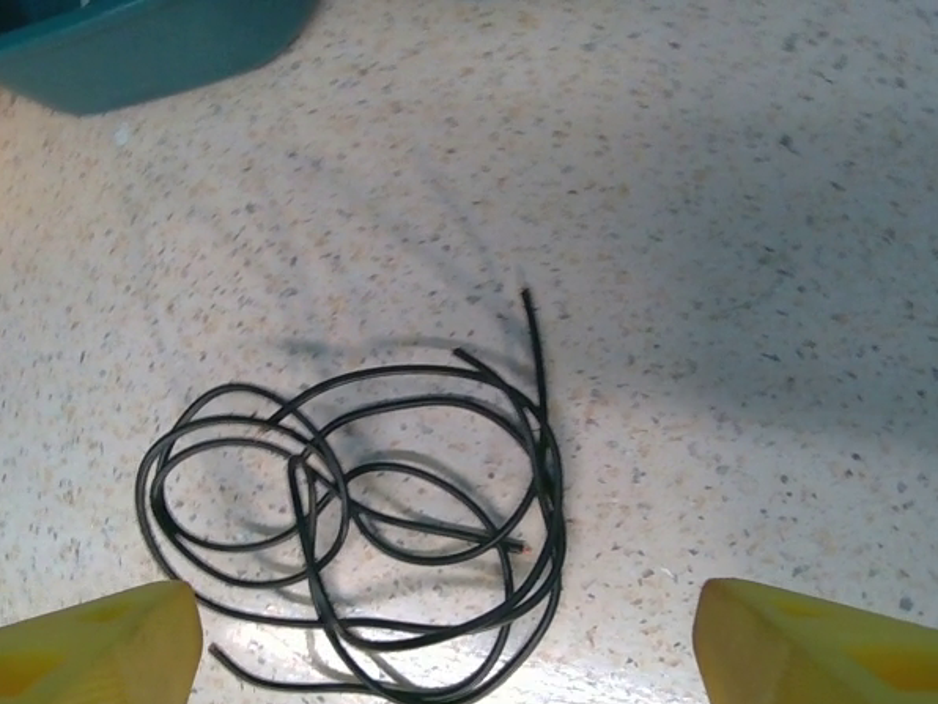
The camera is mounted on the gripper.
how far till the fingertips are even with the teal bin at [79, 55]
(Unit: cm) 16 cm or so.
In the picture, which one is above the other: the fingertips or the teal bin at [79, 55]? The teal bin at [79, 55] appears above the fingertips in the picture.
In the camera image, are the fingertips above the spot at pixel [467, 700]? Yes.
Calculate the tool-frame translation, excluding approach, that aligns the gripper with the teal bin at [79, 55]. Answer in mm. Go 120 mm left and 80 mm up.
